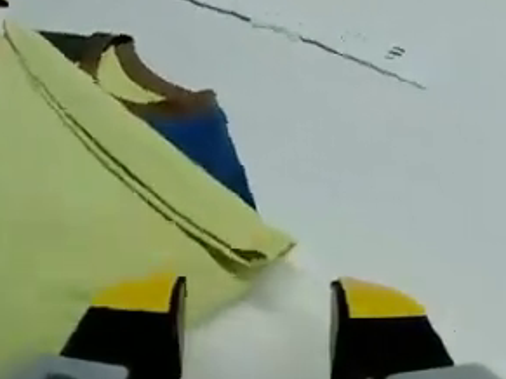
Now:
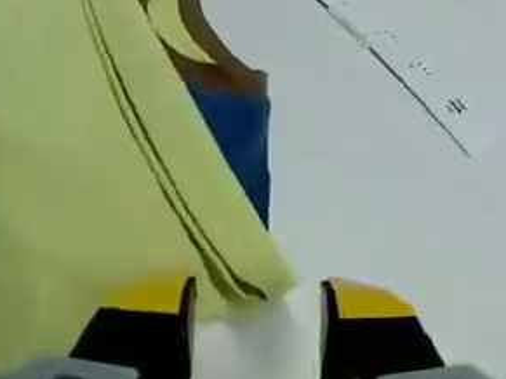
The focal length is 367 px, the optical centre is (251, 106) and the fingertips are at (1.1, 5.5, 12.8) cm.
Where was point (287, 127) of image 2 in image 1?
[249, 127]
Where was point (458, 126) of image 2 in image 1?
[404, 68]
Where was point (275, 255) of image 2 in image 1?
[268, 226]
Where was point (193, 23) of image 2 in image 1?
[138, 75]
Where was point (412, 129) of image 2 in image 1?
[361, 87]
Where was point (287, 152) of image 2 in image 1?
[253, 145]
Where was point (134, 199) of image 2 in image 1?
[132, 224]
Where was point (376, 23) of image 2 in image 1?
[297, 16]
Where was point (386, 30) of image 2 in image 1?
[308, 17]
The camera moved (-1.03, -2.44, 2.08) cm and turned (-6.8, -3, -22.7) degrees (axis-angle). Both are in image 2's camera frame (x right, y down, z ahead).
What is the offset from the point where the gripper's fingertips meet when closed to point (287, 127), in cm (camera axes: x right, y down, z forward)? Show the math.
Same point in image 1: (249, 127)
Lens distortion: small
Corrected for the turn = (249, 127) rotated by (6.8, 3, 22.7) degrees = (268, 86)
Disparity in y = 86 - 127 = -41 px
Pixels from centre = 86 - 106 = -20 px
Depth = (focal length * move down - pixels from centre * move ahead) / disparity = (367 * (-2.44) - (-20) * 2.08) / (-41) = (-895.48 - (-41.6)) / (-41) = -853.88 / (-41) = 20.8 cm
Right of the camera = (x - centre x) * depth / focal length = (287 - 251) * 20.8 / 367 = 2.0 cm
Down from the camera = (y - centre y) * depth / focal length = (127 - 106) * 20.8 / 367 = 1.2 cm
Offset = (right, down, depth) - fingertips = (2.0, 1.2, 20.8) - (1.1, 5.5, 12.8) = (0.9, -4.3, 8.0) cm
Between the fingers? no
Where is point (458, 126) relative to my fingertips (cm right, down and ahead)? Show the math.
Same point in image 1: (404, 68)
Lens distortion: significant, but it mostly cancels in the depth
Corrected for the turn = (404, 68) rotated by (6.8, 3, 22.7) degrees = (440, 92)
Disparity in y = 92 - 126 = -34 px
Pixels from centre = 92 - 106 = -14 px
Depth = (focal length * move down - pixels from centre * move ahead) / disparity = (367 * (-2.44) - (-14) * 2.08) / (-34) = (-895.48 - (-29.12)) / (-34) = -866.36 / (-34) = 25.5 cm
Right of the camera ~ 16.2 cm
Down from the camera ~ 1.5 cm
Offset = (right, down, depth) - fingertips = (16.2, 1.5, 25.5) - (1.1, 5.5, 12.8) = (15.1, -4.0, 12.7) cm
Between the fingers? no
